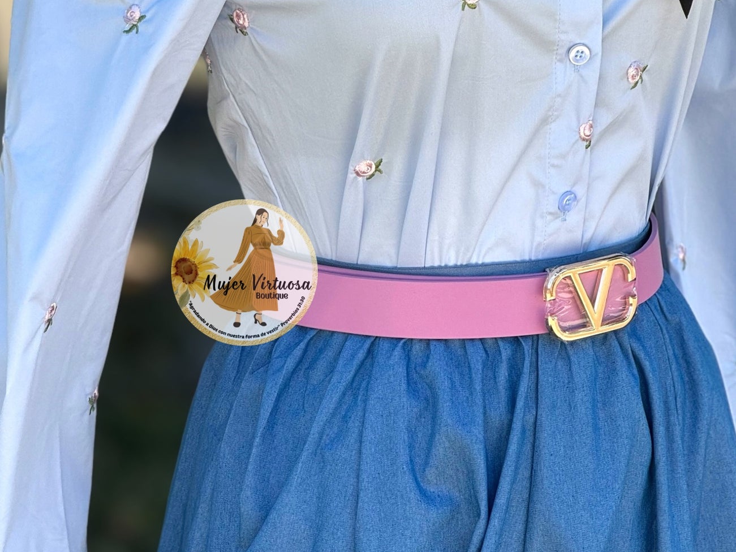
To pick up the gold v belt buckle, how wide is it across? No need to be exact. -> 6 cm
Find the true width of the pink belt. No need to be exact. -> 4 cm
What's the straight distance from the pink belt @ (490,298) over to the gold v belt buckle @ (586,305)? No need to be exact. -> 6 cm
